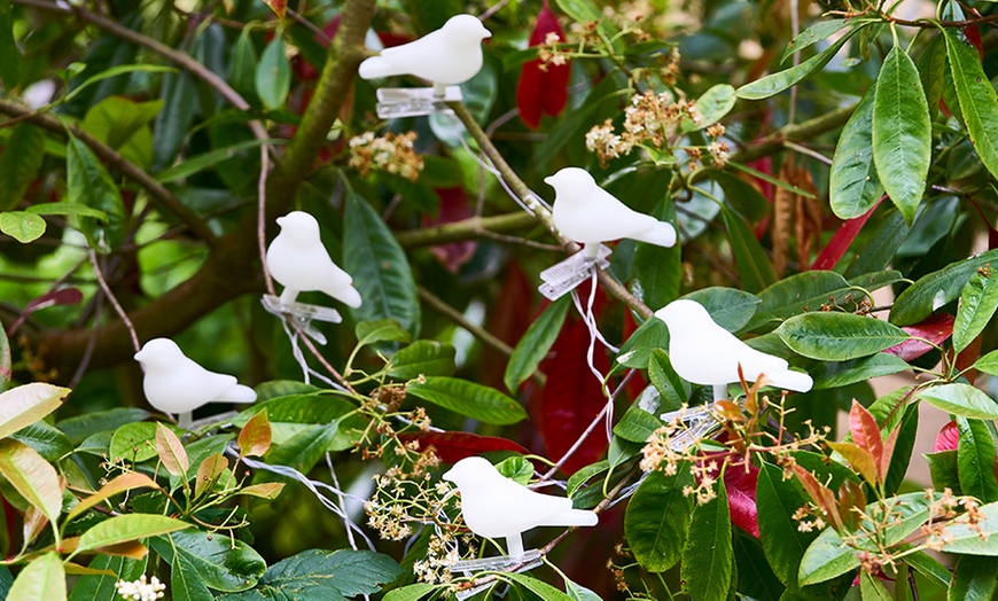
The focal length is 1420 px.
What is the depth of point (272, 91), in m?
1.04
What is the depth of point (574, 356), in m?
0.89
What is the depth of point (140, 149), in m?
1.11
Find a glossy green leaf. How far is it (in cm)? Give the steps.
Position in the image: (901, 133)
Opposite edges: (896, 46), (910, 223)
Size in the image = √((910 − 896)² + (223 − 46)²) = 178 px
Actual size ≈ 8.9 cm
Distance = focal length × actual size / size in the image = 1420 × 8.9 / 178 = 71.0 cm
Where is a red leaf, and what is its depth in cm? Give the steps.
Position in the image: (572, 398)
Opposite edges: (572, 321), (572, 473)
Size in the image = 473 − 321 = 152 px
Actual size ≈ 9.3 cm
Distance = focal length × actual size / size in the image = 1420 × 9.3 / 152 = 86.9 cm
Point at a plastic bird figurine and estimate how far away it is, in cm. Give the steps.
Position in the image: (719, 352)
Opposite edges: (655, 315), (805, 391)
Size in the image = √((805 − 655)² + (391 − 315)²) = 168 px
Actual size ≈ 8.1 cm
Distance = focal length × actual size / size in the image = 1420 × 8.1 / 168 = 68.5 cm
